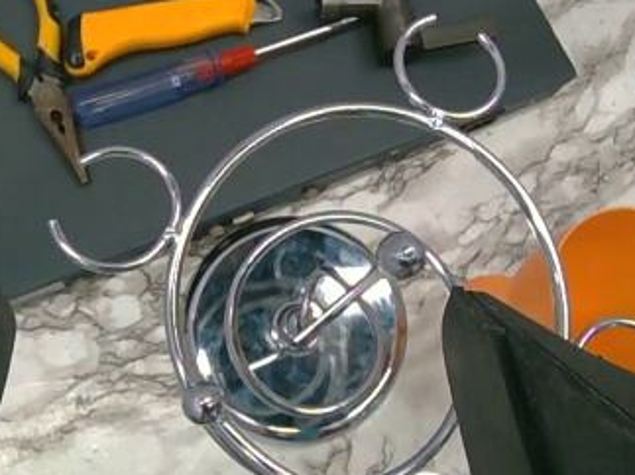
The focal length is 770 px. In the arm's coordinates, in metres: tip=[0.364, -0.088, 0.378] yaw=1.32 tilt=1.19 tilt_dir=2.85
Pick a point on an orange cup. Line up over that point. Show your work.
Orange cup: pixel (632, 267)
Going straight down, the gripper lands at: (202, 378)
Error right in the image ≈ 0.229 m
Error up in the image ≈ 0.069 m
Image right, in the arm's axes = (cos(yaw), sin(yaw)) = (cos(1.32), sin(1.32)) = (0.248, 0.969)
Image up, in the arm's axes = (-sin(yaw), cos(yaw)) = (-0.969, 0.248)
Move = error right × image right + error up × image up = 0.229 × (0.248, 0.969) + 0.069 × (-0.969, 0.248) = (-0.010, 0.239) m
Goal = tip + move = (0.364, -0.088) + (-0.010, 0.239) = (0.354, 0.151) m
Length of the move = √((-0.010)² + 0.239²) = 0.239 m
Already lined up (within 0.02 m)? 0.239 ≥ 0.02, so no
